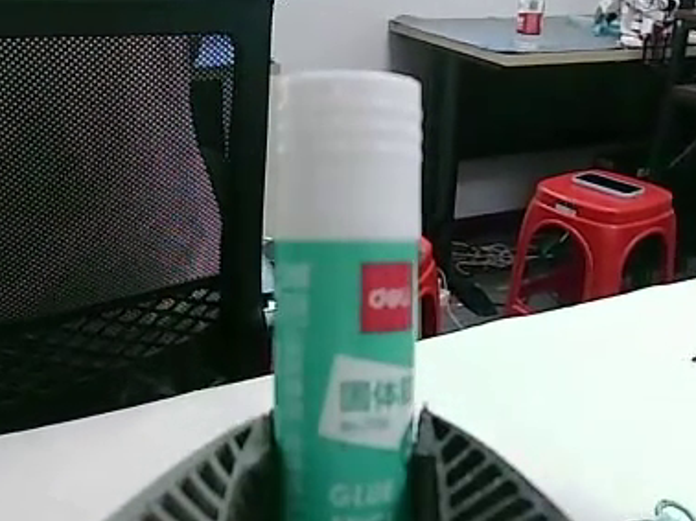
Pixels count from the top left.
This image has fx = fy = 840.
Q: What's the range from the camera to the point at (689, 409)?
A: That's 21.5 in.
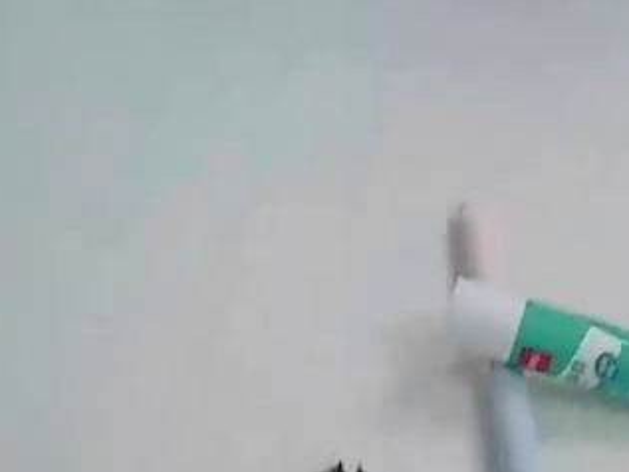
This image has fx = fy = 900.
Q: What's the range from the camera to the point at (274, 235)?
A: That's 11.4 in.
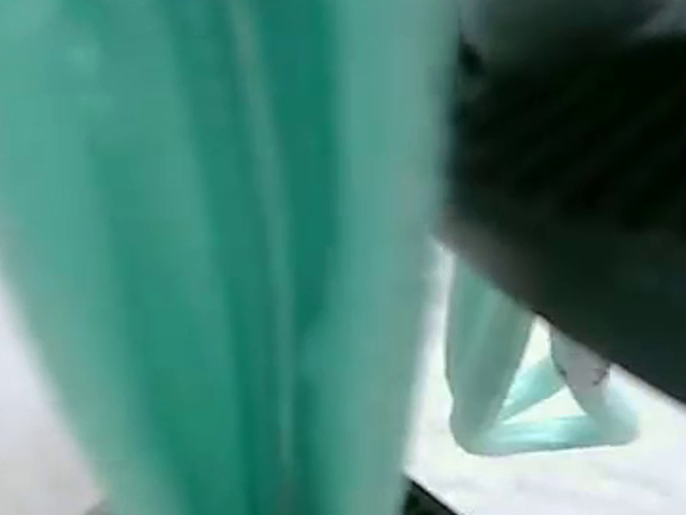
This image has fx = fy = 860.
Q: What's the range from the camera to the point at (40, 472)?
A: That's 8.5 in.
